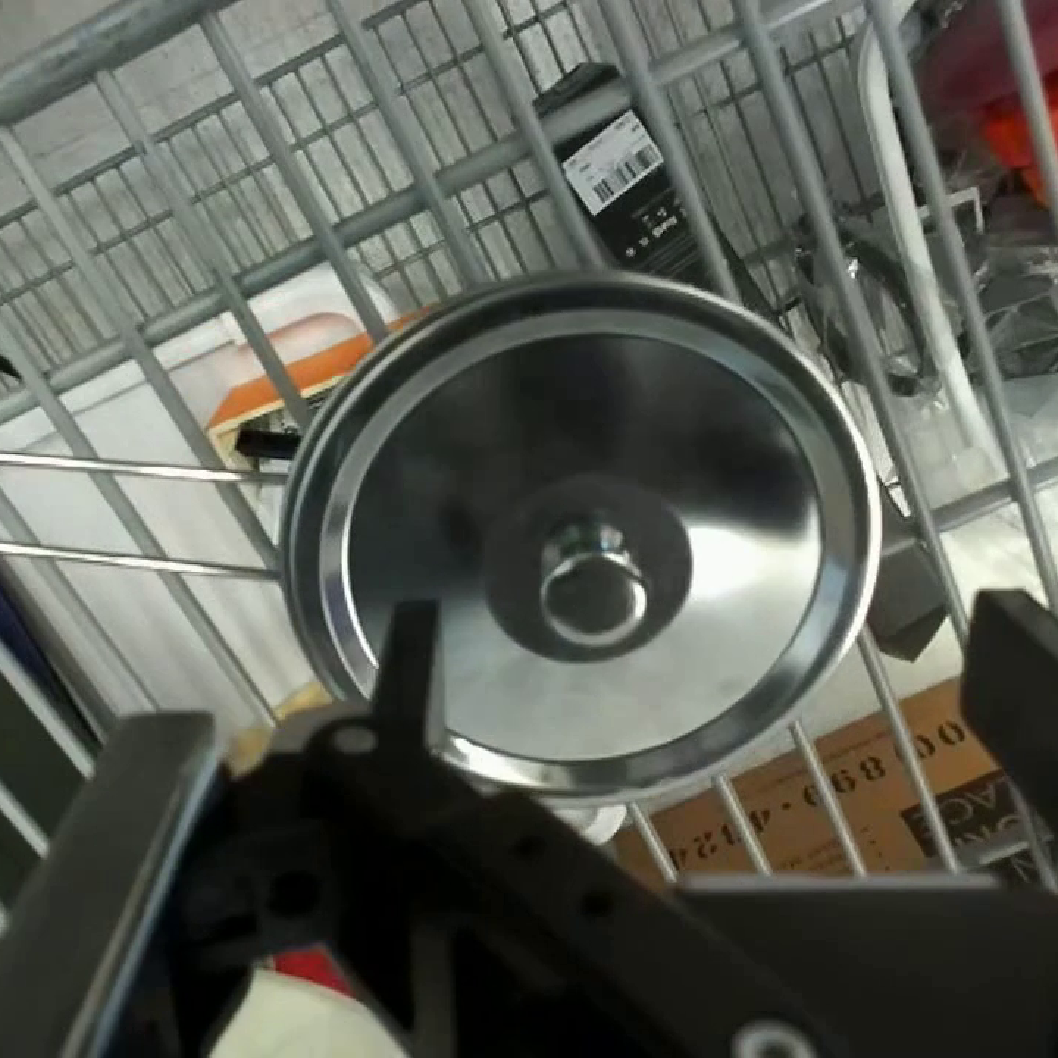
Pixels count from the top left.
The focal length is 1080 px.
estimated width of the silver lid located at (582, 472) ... 9.3 cm.
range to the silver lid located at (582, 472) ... 17.5 cm.
